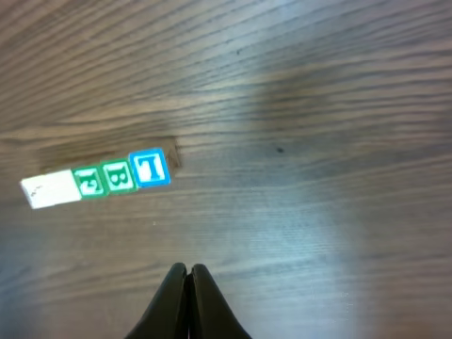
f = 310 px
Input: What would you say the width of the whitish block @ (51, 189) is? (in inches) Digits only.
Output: 1.2
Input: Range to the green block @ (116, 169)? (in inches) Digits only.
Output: 9.9
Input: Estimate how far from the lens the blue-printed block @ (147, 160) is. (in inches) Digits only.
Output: 9.5
